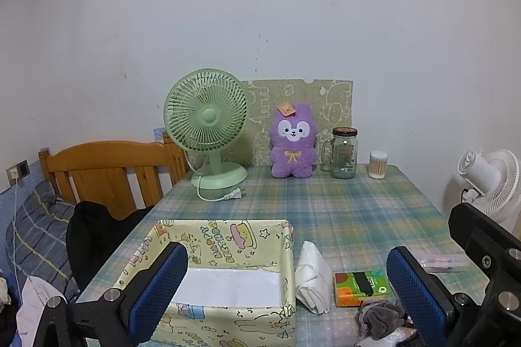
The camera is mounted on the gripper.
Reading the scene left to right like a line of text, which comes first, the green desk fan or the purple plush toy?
the green desk fan
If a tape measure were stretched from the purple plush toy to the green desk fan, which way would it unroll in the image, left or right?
left
